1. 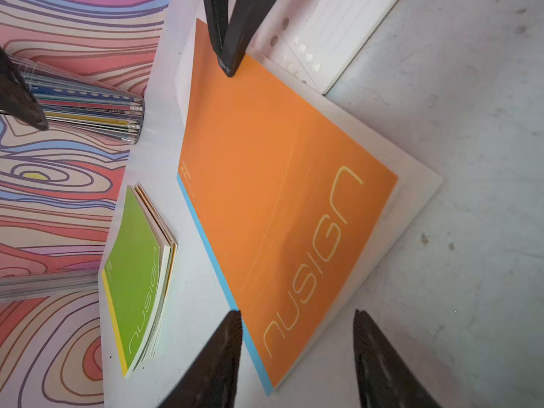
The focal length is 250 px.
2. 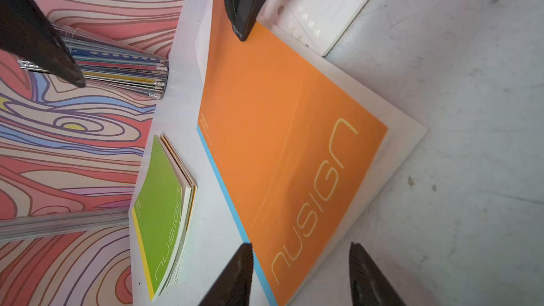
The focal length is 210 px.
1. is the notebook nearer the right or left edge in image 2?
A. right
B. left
B. left
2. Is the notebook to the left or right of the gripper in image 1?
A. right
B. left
B. left
